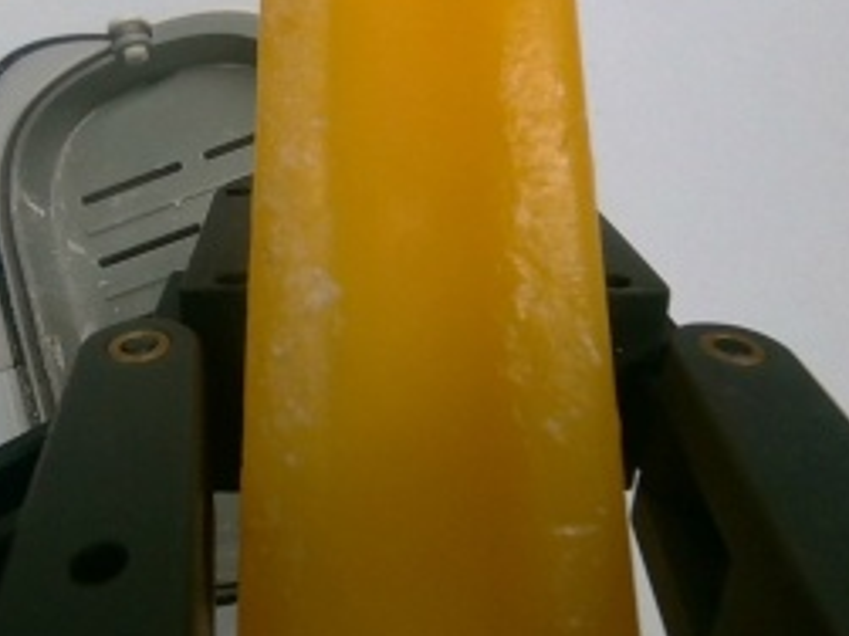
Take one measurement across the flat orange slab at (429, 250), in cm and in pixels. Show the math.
Actual size: about 3.6 cm
Edges: (251, 250), (600, 250)
Apparent size = 600 - 251 = 349 px
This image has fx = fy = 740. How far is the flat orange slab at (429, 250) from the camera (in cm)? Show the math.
Distance = focal length * actual size / apparent size = 740 * 3.6 / 349 = 7.6 cm
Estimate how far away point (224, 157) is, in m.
0.176
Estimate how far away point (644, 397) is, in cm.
8.2
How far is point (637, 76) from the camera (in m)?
0.245
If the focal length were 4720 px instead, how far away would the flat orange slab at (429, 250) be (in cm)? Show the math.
Distance = focal length * actual size / apparent size = 4720 * 3.6 / 349 = 48.7 cm
